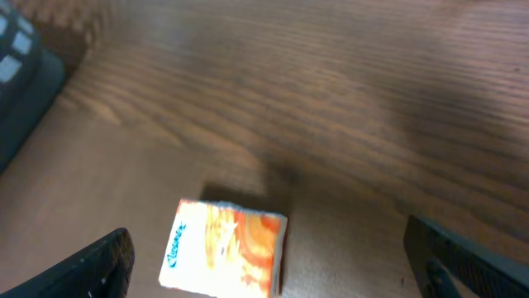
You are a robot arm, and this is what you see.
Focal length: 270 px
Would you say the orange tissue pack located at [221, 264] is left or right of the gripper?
Left.

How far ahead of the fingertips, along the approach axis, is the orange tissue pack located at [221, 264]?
4.3cm.

